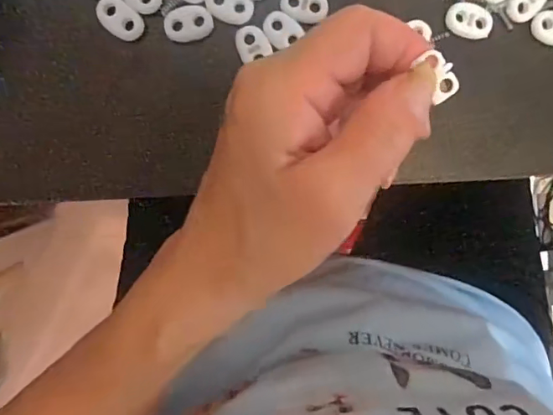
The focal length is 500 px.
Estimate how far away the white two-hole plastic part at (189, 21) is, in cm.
23.6
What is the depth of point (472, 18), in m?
0.240
